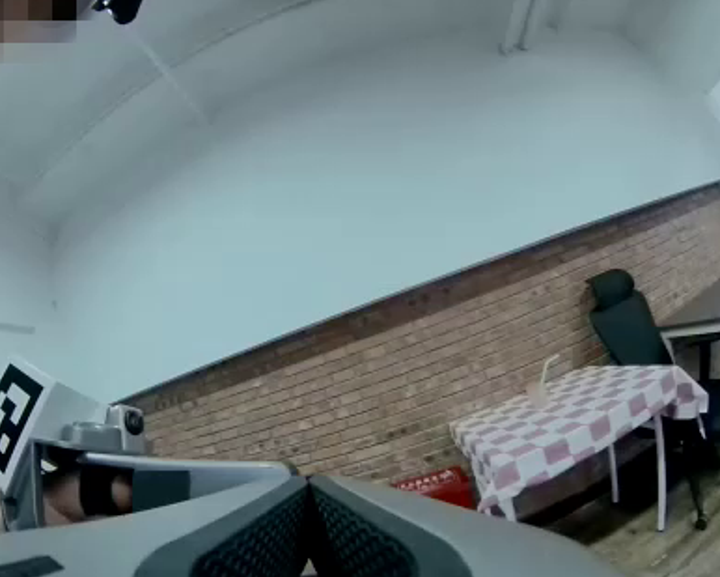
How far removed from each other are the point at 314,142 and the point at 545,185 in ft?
4.238

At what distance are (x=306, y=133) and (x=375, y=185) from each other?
554 mm

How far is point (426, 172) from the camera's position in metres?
1.487

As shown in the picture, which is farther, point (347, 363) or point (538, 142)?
point (538, 142)

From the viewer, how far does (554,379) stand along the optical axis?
4.278ft

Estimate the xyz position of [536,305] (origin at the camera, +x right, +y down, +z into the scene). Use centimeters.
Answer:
(93.7, 6.3, 142.3)

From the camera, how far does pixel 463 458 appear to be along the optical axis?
1.241 meters

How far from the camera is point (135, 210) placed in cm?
158.7

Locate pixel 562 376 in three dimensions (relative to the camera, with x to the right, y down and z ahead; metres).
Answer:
(1.071, 0.411, 1.306)

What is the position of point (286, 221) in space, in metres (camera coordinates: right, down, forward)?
(-0.380, -0.363, 1.461)

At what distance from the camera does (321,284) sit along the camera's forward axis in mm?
1367

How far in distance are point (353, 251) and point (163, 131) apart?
5.518ft

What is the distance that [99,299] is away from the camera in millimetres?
1448

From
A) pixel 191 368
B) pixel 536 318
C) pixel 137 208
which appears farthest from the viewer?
pixel 137 208

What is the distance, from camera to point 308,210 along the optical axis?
1467 mm

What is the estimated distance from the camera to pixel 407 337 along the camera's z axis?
1.422 metres

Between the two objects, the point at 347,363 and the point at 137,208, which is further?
the point at 137,208

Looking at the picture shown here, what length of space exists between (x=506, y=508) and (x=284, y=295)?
1.255 m

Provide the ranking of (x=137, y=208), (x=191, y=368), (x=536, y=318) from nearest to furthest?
(x=191, y=368) → (x=536, y=318) → (x=137, y=208)

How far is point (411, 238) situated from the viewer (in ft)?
4.593

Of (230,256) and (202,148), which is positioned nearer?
(230,256)

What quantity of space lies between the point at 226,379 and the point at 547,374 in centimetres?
174.4

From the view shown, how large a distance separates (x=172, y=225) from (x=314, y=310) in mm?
1082
